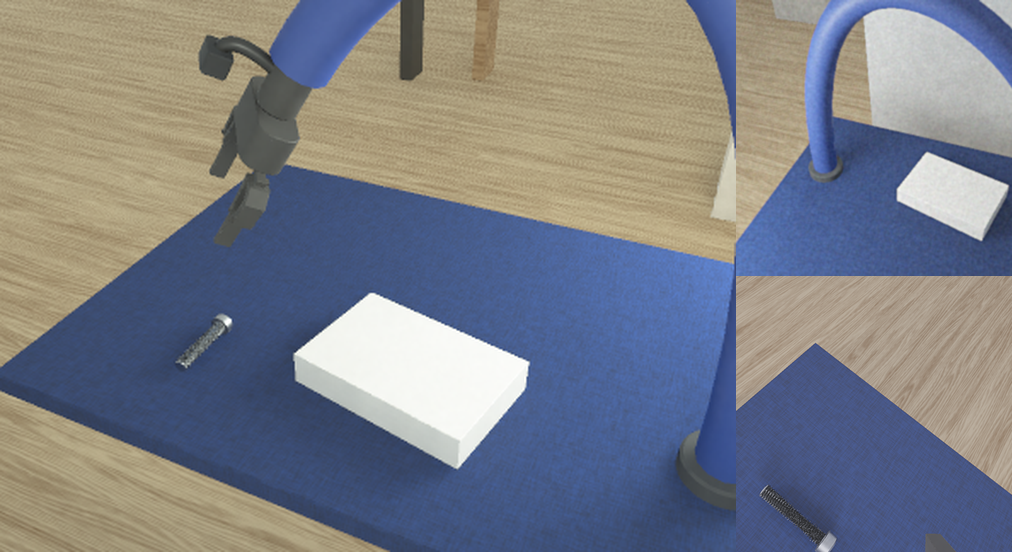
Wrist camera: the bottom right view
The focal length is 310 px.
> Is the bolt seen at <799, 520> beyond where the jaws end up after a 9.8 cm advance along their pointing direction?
yes
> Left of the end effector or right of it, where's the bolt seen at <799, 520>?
left
